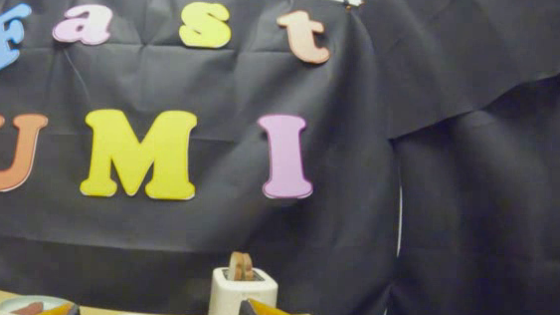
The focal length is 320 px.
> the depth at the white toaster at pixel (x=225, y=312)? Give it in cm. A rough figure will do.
53
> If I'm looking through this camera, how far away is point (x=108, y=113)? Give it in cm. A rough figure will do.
81
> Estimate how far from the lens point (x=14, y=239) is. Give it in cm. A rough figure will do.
63
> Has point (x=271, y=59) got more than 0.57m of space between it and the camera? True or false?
True.
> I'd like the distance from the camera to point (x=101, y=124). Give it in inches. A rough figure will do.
31
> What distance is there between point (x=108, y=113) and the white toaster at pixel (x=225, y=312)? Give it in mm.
680
